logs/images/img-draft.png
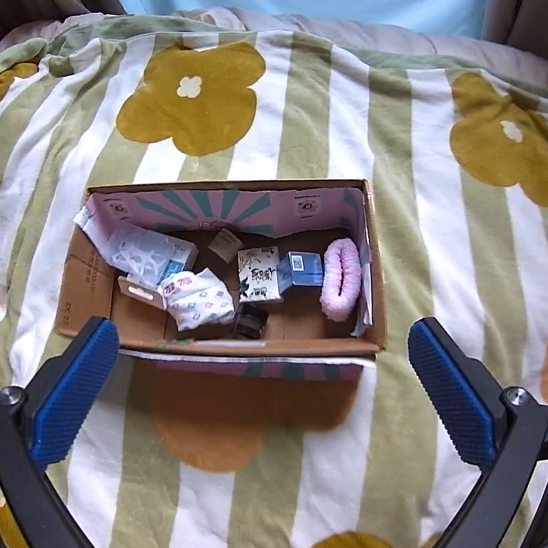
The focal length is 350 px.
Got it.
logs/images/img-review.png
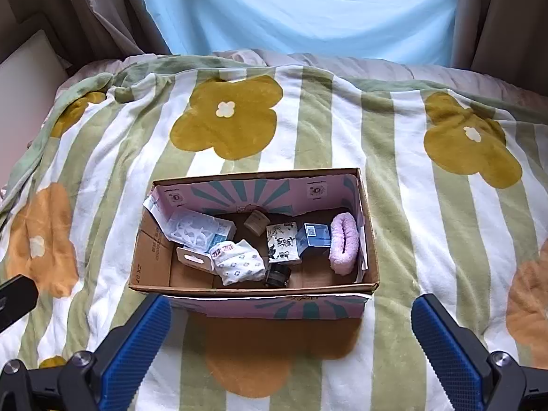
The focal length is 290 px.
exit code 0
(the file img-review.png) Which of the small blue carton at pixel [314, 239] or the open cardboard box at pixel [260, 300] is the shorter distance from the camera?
open cardboard box
